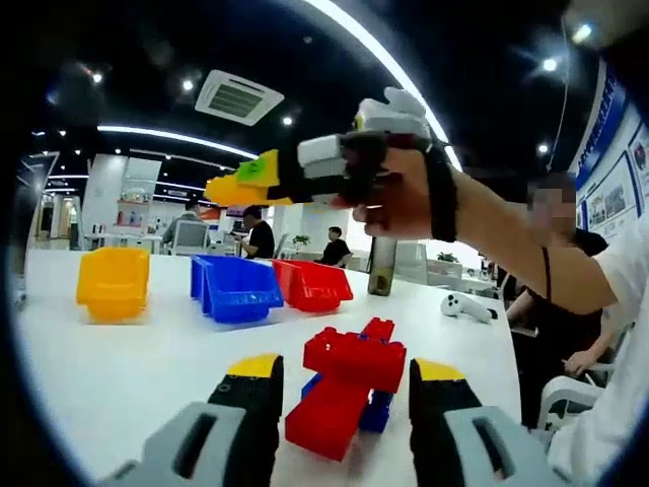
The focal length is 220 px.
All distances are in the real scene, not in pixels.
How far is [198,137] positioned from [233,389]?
171.22 inches

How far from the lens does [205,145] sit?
325.1cm

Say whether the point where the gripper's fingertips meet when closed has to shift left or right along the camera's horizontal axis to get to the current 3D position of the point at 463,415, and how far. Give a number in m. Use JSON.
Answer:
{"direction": "right", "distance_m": 0.045}

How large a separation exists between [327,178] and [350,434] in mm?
192

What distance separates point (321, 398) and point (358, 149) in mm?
165

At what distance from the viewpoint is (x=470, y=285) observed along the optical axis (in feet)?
6.739

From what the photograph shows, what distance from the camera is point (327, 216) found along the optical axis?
610.4cm

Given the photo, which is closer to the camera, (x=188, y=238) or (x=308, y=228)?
(x=188, y=238)

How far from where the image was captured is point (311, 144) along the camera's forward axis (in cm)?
13.9

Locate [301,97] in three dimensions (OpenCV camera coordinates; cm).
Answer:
(-48.2, -214.3, 215.6)

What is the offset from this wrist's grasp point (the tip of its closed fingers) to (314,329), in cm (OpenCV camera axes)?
(-3.2, 4.8, 18.0)

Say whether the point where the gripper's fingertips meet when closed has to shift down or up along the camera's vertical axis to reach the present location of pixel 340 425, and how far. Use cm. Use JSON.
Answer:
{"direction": "down", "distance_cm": 2.9}

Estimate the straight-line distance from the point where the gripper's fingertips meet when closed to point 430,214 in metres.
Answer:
0.138

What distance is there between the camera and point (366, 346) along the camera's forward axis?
0.130m

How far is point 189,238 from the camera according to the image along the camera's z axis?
2.122 metres

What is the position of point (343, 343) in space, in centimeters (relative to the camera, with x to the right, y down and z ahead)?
(0.3, 5.3, 13.3)

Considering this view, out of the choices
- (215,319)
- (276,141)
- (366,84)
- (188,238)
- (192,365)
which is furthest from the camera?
(276,141)

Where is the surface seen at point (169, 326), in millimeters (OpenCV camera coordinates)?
(-218, 82, 203)

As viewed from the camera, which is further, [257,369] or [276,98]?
[276,98]

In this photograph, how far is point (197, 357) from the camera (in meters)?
0.163

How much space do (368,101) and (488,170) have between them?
171.06 inches

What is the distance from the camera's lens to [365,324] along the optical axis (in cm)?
35.5

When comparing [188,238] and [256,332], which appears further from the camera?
[188,238]

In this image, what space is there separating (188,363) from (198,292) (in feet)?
0.682

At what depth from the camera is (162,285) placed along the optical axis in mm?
348

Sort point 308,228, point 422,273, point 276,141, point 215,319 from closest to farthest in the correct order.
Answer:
1. point 215,319
2. point 422,273
3. point 276,141
4. point 308,228

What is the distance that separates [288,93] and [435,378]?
9.935 ft
